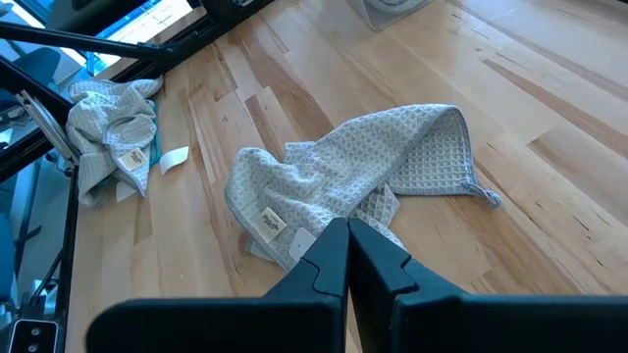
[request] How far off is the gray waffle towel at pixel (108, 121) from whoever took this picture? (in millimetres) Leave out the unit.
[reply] 491
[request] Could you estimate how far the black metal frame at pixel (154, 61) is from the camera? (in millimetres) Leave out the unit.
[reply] 598
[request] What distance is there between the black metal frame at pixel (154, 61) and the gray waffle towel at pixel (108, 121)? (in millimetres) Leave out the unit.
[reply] 172
